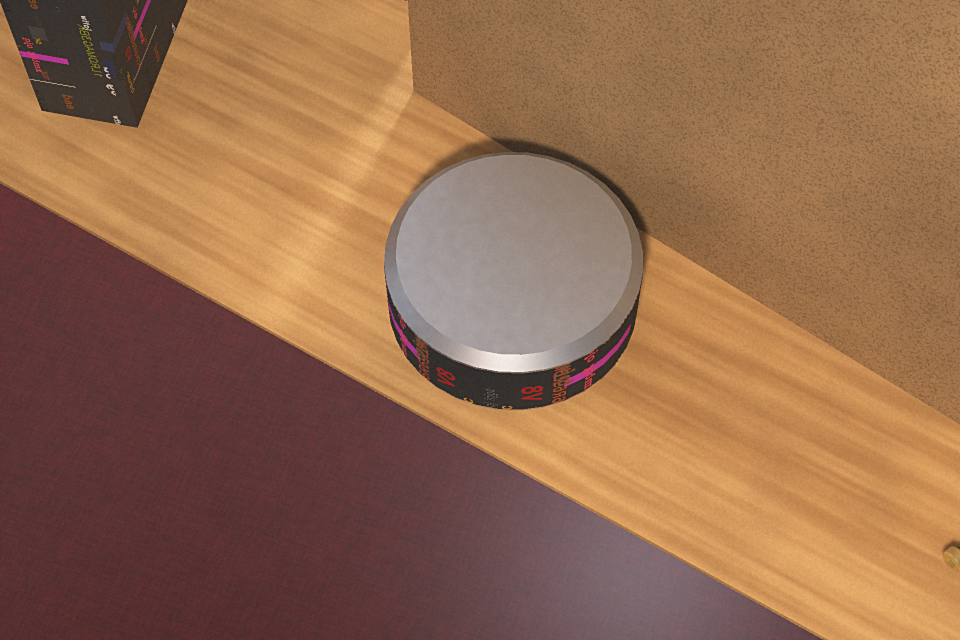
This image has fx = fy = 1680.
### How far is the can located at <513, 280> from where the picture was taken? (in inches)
21.3 inches

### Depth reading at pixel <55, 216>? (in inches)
67.3 inches

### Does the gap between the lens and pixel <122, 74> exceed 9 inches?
Yep

